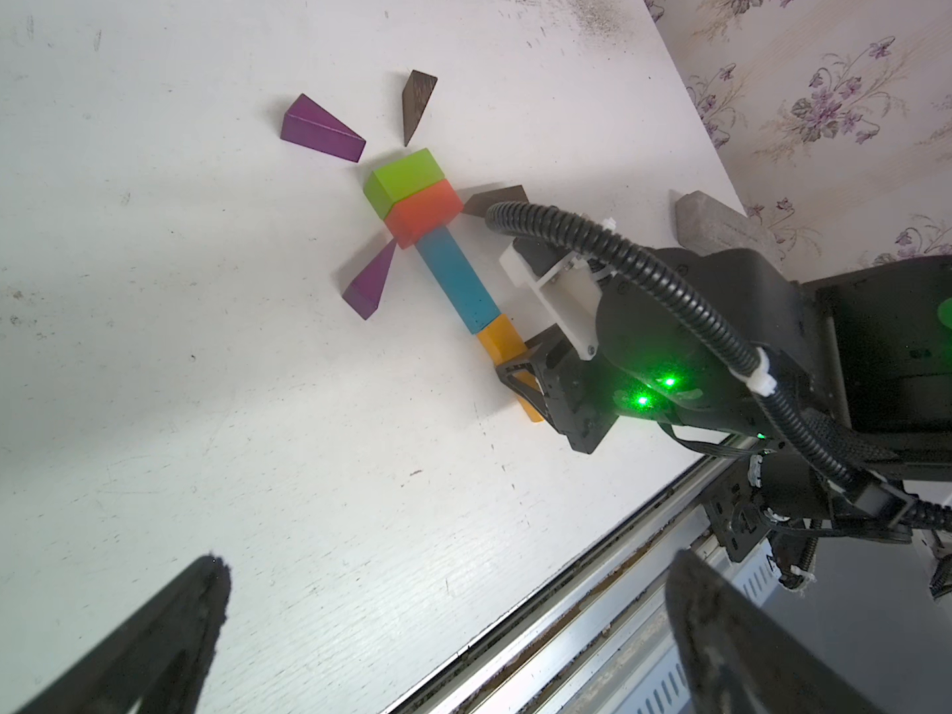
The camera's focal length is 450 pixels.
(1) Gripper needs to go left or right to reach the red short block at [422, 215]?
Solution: It's left for the red short block at [422, 215].
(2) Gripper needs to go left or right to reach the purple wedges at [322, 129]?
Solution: It's left for the purple wedges at [322, 129].
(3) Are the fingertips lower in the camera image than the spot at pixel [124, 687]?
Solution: No.
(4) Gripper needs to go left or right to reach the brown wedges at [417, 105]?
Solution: It's left for the brown wedges at [417, 105].
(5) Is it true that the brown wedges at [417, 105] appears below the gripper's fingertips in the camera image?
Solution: No.
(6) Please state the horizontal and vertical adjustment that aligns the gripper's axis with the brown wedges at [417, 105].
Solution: Shift 0.028 m to the left and 0.071 m up.
